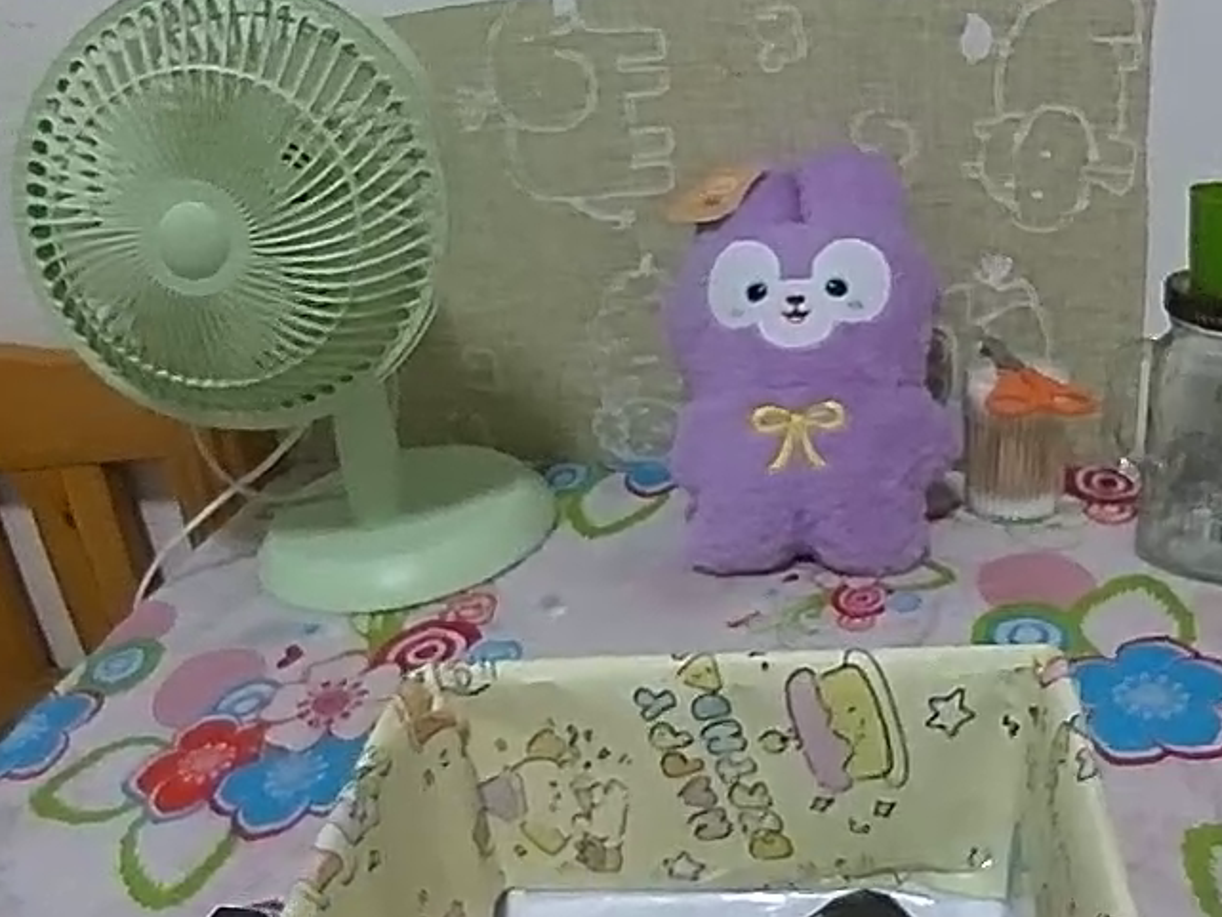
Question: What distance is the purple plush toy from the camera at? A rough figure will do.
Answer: The estimated depth of the purple plush toy from the camera is 563 mm.

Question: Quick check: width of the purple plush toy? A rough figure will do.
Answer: To fit around the purple plush toy, the fingers should spread 124 mm.

